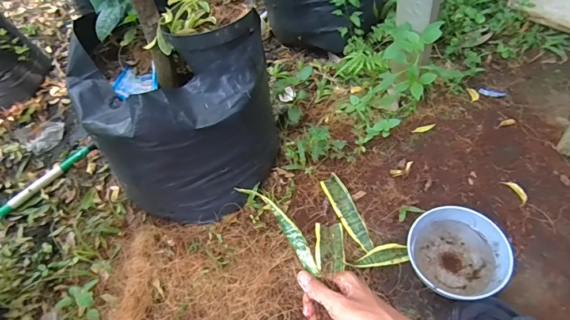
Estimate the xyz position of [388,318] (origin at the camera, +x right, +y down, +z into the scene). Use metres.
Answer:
(0.096, 0.147, 0.335)

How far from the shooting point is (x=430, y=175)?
72.7cm

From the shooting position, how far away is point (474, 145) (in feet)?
2.471

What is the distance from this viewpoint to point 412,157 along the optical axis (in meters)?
0.758

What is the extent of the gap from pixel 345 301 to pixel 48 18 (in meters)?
1.487

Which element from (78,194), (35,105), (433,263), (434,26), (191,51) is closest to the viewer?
(191,51)

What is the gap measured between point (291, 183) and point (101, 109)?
38.1 centimetres

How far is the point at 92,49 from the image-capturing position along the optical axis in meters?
0.677

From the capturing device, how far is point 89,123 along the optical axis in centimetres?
56.2

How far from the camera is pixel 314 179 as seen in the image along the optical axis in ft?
2.457

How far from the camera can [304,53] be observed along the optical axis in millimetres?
1014

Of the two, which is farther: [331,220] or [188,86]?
[331,220]

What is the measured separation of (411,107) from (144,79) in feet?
1.861

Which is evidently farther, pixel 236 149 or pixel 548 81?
pixel 548 81

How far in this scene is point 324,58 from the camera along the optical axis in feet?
3.257

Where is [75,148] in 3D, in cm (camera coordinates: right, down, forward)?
(-53.1, -3.0, 91.7)

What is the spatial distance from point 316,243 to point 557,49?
804 millimetres

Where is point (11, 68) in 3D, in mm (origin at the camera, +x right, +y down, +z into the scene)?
(-752, -253, 994)

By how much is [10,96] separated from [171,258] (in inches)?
29.50

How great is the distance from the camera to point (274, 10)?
947 millimetres

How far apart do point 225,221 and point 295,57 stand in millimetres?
524

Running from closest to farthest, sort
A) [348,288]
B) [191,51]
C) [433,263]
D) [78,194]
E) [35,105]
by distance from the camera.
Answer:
[348,288], [191,51], [433,263], [78,194], [35,105]

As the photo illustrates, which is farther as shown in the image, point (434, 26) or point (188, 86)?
point (434, 26)
